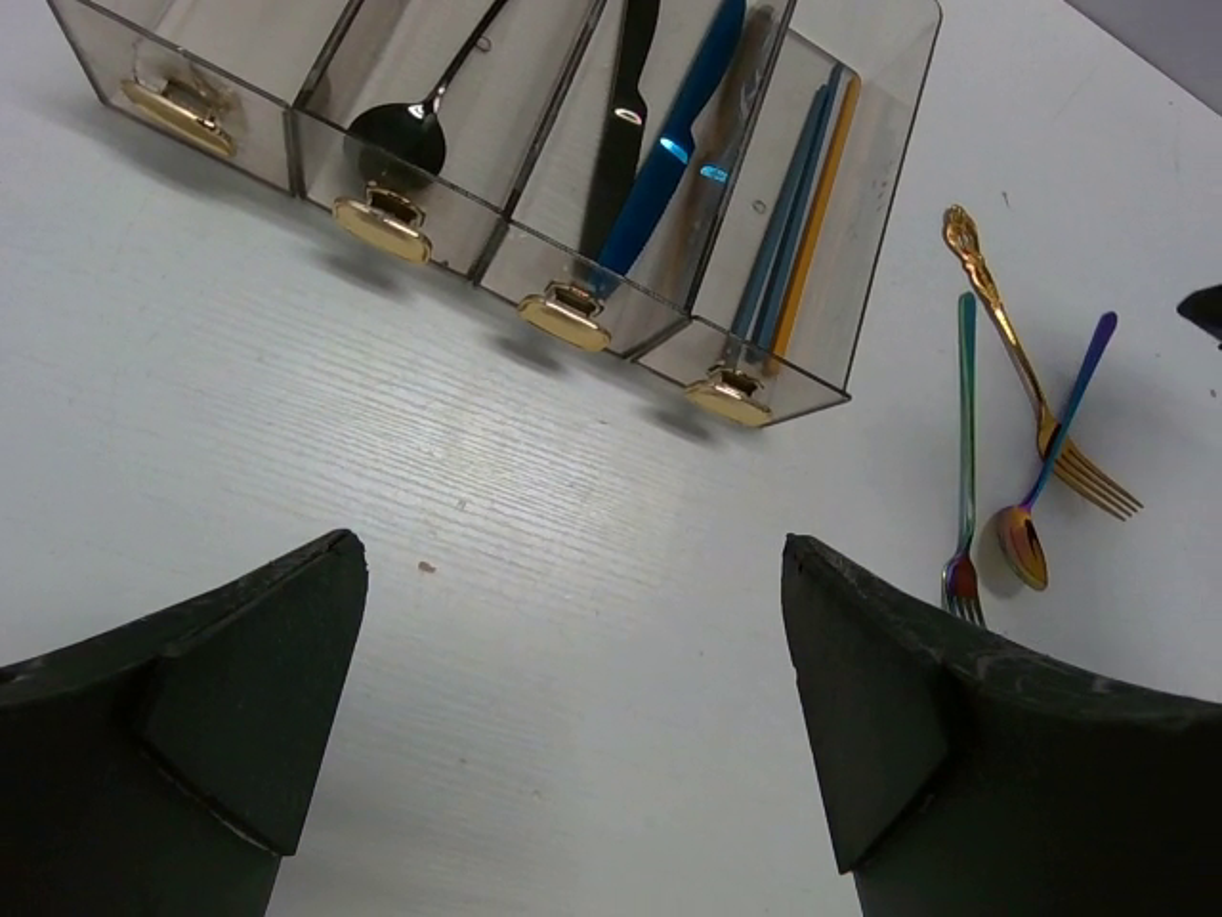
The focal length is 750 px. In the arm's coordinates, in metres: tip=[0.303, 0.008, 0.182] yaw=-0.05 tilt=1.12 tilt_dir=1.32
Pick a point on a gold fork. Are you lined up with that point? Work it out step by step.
Gold fork: pixel (1079, 472)
Spot straight below the gripper: (428, 580)
Gap right in the image: about 0.379 m
Gap up in the image: about 0.068 m
Image right, in the arm's axes = (cos(yaw), sin(yaw)) = (cos(-0.05), sin(-0.05)) = (0.999, -0.050)
Image up, in the arm's axes = (-sin(yaw), cos(yaw)) = (0.050, 0.999)
Move = gap right * image right + gap up * image up = 0.379 * (0.999, -0.050) + 0.068 * (0.050, 0.999) = (0.382, 0.049) m
Goal = tip + move = (0.303, 0.008) + (0.382, 0.049) = (0.685, 0.057) m
Length of the move = sqrt(0.382^2 + 0.049^2) = 0.385 m
Lined up (within 0.02 m)? 0.385 >= 0.02, so no
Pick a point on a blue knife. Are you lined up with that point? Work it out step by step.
Blue knife: pixel (659, 176)
Spot straight below the gripper: (428, 580)
Gap right in the image: about 0.099 m
Gap up in the image: about 0.194 m
Image right, in the arm's axes = (cos(yaw), sin(yaw)) = (cos(-0.05), sin(-0.05)) = (0.999, -0.050)
Image up, in the arm's axes = (-sin(yaw), cos(yaw)) = (0.050, 0.999)
Move = gap right * image right + gap up * image up = 0.099 * (0.999, -0.050) + 0.194 * (0.050, 0.999) = (0.109, 0.189) m
Goal = tip + move = (0.303, 0.008) + (0.109, 0.189) = (0.412, 0.197) m
Length of the move = sqrt(0.109^2 + 0.189^2) = 0.218 m
Lined up (within 0.02 m)? 0.218 >= 0.02, so no
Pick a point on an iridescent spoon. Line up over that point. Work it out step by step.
Iridescent spoon: pixel (1016, 530)
Spot straight below the gripper: (428, 580)
Gap right in the image: about 0.313 m
Gap up in the image: about 0.031 m
Image right, in the arm's axes = (cos(yaw), sin(yaw)) = (cos(-0.05), sin(-0.05)) = (0.999, -0.050)
Image up, in the arm's axes = (-sin(yaw), cos(yaw)) = (0.050, 0.999)
Move = gap right * image right + gap up * image up = 0.313 * (0.999, -0.050) + 0.031 * (0.050, 0.999) = (0.314, 0.015) m
Goal = tip + move = (0.303, 0.008) + (0.314, 0.015) = (0.617, 0.023) m
Length of the move = sqrt(0.314^2 + 0.015^2) = 0.314 m
Lined up before moving (within 0.02 m)? 0.314 >= 0.02, so no
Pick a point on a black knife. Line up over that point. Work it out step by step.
Black knife: pixel (621, 142)
Spot straight below the gripper: (428, 580)
Gap right in the image: about 0.081 m
Gap up in the image: about 0.209 m
Image right, in the arm's axes = (cos(yaw), sin(yaw)) = (cos(-0.05), sin(-0.05)) = (0.999, -0.050)
Image up, in the arm's axes = (-sin(yaw), cos(yaw)) = (0.050, 0.999)
Move = gap right * image right + gap up * image up = 0.081 * (0.999, -0.050) + 0.209 * (0.050, 0.999) = (0.091, 0.205) m
Goal = tip + move = (0.303, 0.008) + (0.091, 0.205) = (0.394, 0.213) m
Length of the move = sqrt(0.091^2 + 0.205^2) = 0.224 m
Lined up before moving (within 0.02 m)? 0.224 >= 0.02, so no
